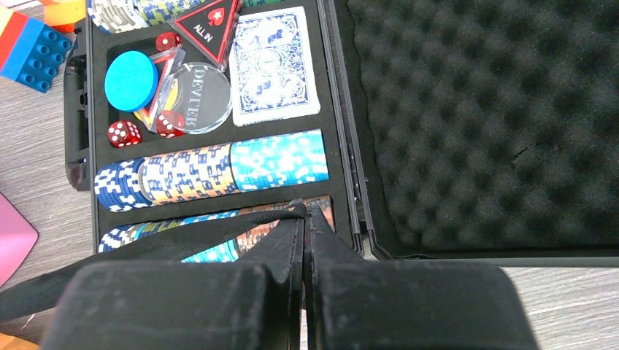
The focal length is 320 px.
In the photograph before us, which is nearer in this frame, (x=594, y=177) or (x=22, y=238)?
(x=594, y=177)

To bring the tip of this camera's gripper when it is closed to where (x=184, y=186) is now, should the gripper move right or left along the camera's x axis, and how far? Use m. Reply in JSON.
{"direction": "left", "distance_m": 0.090}

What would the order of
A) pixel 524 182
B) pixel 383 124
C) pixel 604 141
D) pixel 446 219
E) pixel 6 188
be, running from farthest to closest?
1. pixel 6 188
2. pixel 383 124
3. pixel 446 219
4. pixel 524 182
5. pixel 604 141

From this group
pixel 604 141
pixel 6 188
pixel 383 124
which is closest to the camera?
pixel 604 141

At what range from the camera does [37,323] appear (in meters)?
0.296

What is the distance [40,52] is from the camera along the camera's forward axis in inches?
12.11

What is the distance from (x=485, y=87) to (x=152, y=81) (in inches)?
9.52

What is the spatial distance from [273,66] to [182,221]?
5.43 inches

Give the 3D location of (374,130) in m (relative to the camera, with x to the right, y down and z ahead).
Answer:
(0.048, -0.035, 0.241)

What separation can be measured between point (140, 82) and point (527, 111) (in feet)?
0.900

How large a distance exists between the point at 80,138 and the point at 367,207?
0.276 metres

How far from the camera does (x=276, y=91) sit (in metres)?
0.244

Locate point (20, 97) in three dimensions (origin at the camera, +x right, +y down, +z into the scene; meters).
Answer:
(-0.308, -0.084, 0.332)

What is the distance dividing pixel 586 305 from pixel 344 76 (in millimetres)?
272

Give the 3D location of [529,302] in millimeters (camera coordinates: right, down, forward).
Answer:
(182, 106, 261)

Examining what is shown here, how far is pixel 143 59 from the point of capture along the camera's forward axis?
0.254 metres

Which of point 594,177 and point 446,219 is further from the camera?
point 446,219

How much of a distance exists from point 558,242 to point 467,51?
123mm

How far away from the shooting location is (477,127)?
19.5 centimetres

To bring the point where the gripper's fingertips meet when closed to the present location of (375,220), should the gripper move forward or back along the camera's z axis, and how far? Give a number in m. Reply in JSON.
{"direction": "forward", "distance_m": 0.077}

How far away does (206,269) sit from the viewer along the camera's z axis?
0.034m

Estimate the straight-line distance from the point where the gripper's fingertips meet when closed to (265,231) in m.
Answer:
0.075

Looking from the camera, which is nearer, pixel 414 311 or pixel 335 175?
pixel 414 311

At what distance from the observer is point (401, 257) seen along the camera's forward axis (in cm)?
20.8

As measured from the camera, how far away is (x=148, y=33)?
0.268 metres

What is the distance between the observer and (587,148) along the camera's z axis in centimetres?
15.8

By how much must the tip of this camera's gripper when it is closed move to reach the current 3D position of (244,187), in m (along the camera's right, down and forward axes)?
(-0.046, -0.008, 0.085)
